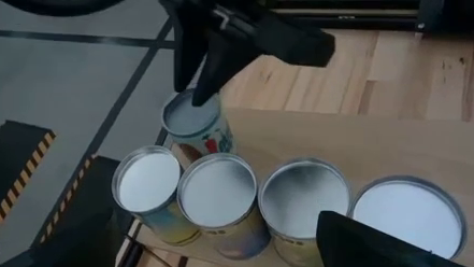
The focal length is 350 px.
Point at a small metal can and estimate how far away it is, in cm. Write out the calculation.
Location: (197, 126)
Edge pixels: (170, 135), (224, 116)
Span in the image = √((224 − 170)² + (135 − 116)²) = 57 px
True span ≈ 5.9 cm
Distance from the camera = focal length × true span / span in the image = 350 × 5.9 / 57 = 36.2 cm
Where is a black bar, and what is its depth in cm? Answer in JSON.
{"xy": [331, 0], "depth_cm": 67.6}
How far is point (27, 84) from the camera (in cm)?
243.3
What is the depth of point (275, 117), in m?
0.423
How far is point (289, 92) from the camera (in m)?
0.623
